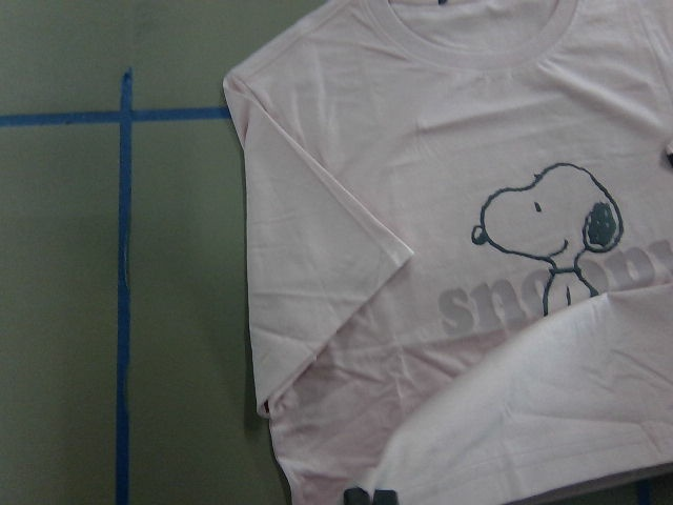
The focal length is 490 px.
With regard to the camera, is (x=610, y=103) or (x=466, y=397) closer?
(x=466, y=397)

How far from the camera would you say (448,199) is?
401 millimetres

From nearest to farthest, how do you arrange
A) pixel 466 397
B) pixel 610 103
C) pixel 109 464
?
1. pixel 466 397
2. pixel 109 464
3. pixel 610 103

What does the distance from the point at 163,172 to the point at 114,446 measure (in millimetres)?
222

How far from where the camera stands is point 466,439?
0.918ft

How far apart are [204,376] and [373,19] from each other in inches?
12.96

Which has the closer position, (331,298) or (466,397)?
(466,397)

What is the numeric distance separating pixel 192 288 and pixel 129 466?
0.145m

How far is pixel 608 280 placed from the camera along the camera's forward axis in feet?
1.290

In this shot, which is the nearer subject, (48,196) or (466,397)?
(466,397)

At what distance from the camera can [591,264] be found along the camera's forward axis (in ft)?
1.295

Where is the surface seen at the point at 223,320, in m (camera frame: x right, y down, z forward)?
(-0.091, 0.052, 0.391)

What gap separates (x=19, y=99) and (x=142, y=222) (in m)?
0.153

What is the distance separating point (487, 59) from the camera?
1.363 ft

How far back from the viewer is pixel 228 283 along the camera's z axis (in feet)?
1.295

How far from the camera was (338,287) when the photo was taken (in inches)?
15.43

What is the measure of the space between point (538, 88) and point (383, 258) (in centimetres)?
19.6

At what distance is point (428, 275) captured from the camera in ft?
1.288

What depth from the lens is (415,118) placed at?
409mm

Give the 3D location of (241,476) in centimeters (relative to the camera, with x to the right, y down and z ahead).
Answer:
(-7.4, 17.1, 37.8)

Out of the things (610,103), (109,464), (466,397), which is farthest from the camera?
(610,103)

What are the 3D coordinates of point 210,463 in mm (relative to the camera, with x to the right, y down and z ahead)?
(-98, 162, 380)

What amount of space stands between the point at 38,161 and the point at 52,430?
0.717 ft
